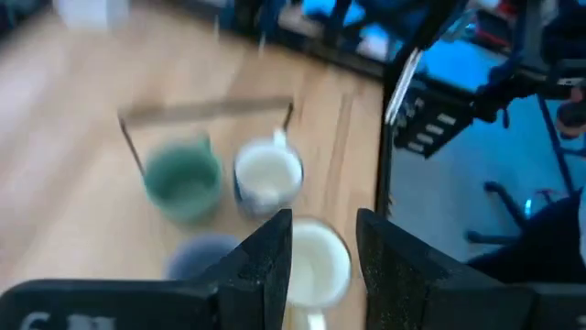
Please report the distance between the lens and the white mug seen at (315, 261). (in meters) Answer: It's roughly 0.430 m from the lens.
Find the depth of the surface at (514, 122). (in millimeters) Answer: I'd say 2256 mm.
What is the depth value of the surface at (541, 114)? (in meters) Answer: Its depth is about 2.420 m.
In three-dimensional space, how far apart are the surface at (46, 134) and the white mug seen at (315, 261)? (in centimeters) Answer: ~46.2 cm
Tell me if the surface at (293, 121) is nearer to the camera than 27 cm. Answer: No.
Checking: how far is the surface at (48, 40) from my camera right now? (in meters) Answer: Somewhere near 0.540 m.
